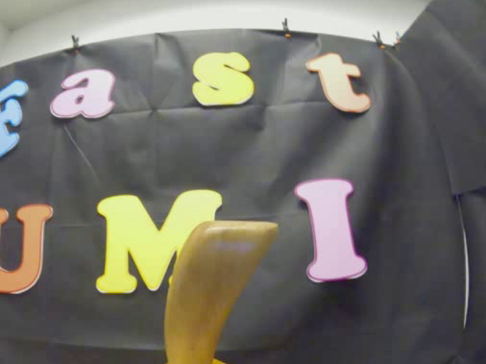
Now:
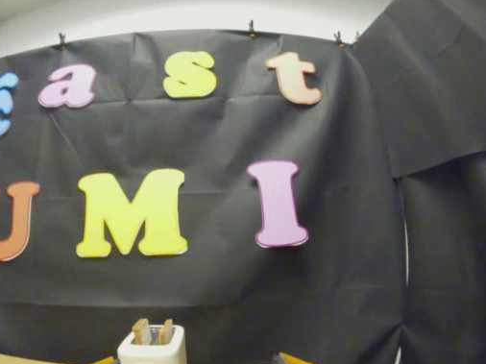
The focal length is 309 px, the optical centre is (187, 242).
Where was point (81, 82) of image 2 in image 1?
[98, 89]
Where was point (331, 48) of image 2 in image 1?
[373, 50]
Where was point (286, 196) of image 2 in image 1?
[341, 221]
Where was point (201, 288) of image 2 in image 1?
[243, 327]
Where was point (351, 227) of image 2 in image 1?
[410, 252]
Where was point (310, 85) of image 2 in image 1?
[358, 91]
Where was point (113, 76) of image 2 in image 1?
[135, 82]
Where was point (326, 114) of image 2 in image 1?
[377, 124]
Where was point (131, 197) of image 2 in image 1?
[159, 223]
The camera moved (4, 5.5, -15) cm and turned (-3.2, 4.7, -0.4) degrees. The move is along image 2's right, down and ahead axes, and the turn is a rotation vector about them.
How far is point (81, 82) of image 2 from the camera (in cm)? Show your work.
In image 1: (98, 89)
Lens distortion: too large to triangulate
Depth ≈ 101.6 cm
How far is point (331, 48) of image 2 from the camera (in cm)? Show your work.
In image 1: (373, 50)
Lens distortion: too large to triangulate
Depth ≈ 102.6 cm
